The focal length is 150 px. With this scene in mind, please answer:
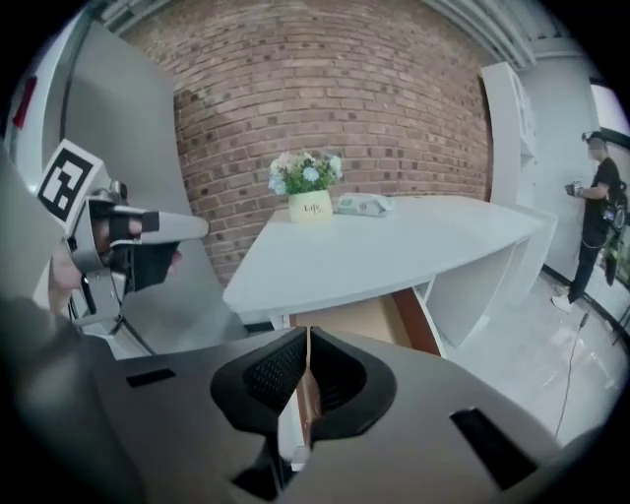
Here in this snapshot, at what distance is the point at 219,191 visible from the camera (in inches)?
23.15

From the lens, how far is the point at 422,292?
260 mm

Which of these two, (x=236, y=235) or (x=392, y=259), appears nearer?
(x=392, y=259)

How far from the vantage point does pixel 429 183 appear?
698 millimetres

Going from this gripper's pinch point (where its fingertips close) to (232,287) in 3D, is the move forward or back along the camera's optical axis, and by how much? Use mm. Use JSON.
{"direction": "forward", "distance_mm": 65}

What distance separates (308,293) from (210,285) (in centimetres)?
72.5

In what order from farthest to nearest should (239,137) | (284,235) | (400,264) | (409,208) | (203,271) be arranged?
(203,271) → (239,137) → (409,208) → (284,235) → (400,264)

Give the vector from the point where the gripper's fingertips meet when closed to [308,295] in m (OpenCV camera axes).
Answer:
(0.002, -0.009, 0.044)

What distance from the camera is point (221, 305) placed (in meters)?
0.717

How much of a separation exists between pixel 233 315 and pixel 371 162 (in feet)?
3.749

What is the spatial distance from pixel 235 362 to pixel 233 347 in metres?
0.015

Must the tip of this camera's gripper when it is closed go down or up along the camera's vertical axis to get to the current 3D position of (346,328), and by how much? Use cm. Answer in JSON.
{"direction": "down", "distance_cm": 12.5}

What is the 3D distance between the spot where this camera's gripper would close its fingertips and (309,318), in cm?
28.7

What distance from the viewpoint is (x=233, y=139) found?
502 mm

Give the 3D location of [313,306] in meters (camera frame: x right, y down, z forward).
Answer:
(0.000, 0.078, 0.210)

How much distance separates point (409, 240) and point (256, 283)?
24.9cm

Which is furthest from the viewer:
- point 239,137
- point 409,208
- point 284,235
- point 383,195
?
point 383,195

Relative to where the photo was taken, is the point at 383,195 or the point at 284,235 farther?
the point at 383,195

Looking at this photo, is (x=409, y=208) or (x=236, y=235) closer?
(x=409, y=208)

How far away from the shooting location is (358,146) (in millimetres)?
587

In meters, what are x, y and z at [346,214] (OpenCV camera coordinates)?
(0.096, -0.112, 0.417)

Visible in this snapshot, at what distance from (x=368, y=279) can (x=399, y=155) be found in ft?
2.593

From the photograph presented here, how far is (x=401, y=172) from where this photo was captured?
0.658 meters

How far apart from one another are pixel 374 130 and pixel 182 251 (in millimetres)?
991

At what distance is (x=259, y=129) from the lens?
1.653ft

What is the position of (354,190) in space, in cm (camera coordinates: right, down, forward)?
(19.9, -30.2, 67.6)

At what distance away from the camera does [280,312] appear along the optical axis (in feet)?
0.724
